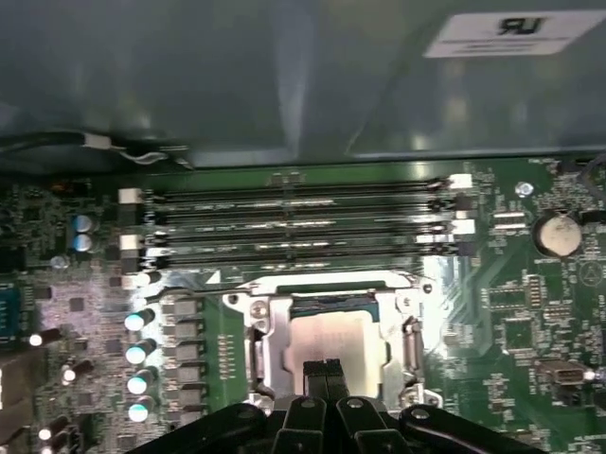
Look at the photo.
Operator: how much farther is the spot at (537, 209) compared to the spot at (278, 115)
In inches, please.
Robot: 2.6
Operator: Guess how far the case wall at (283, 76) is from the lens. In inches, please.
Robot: 3.6
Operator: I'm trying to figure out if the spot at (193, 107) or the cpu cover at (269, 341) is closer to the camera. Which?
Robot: spot at (193, 107)
